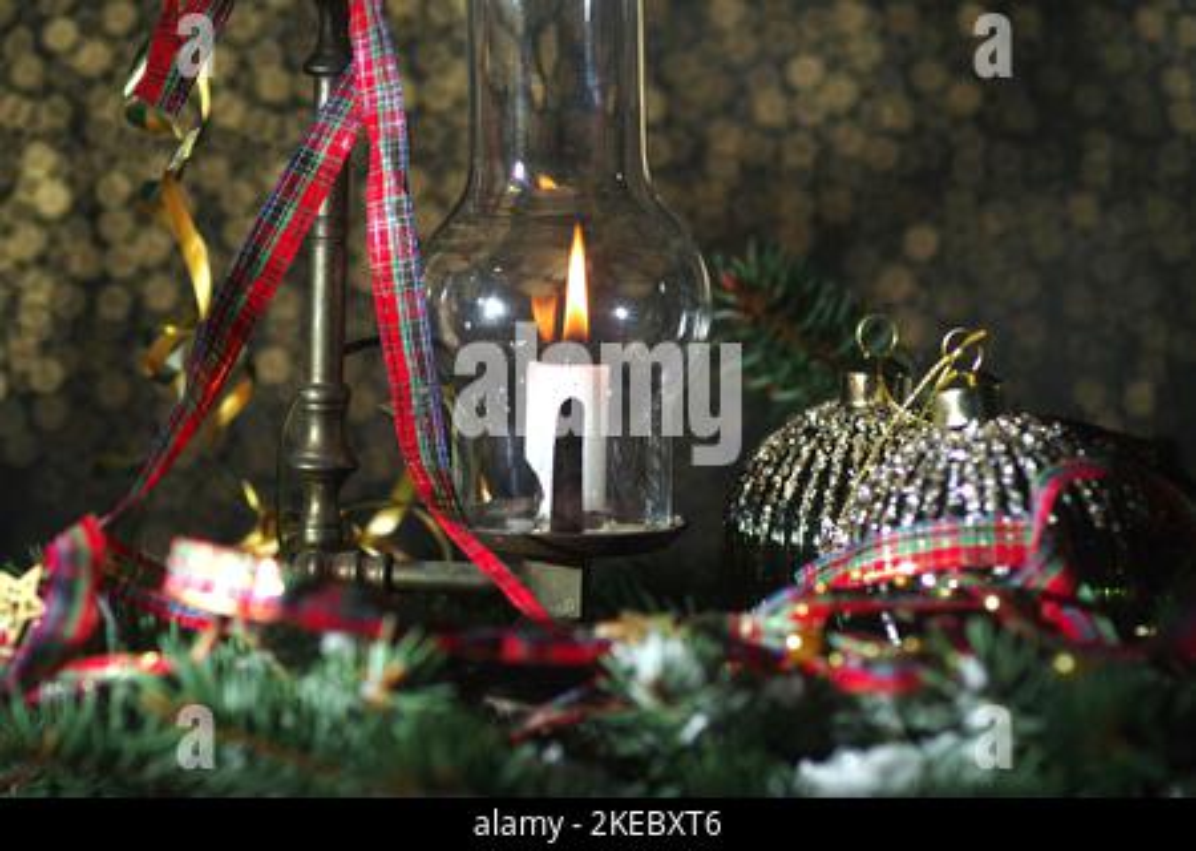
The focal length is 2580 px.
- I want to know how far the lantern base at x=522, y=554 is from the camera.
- 682 millimeters.
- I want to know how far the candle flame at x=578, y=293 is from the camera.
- 711 millimeters.
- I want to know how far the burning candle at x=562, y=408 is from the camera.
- 685 millimeters.
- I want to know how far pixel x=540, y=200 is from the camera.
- 782 millimeters.
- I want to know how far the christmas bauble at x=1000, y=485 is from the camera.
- 680 millimeters.
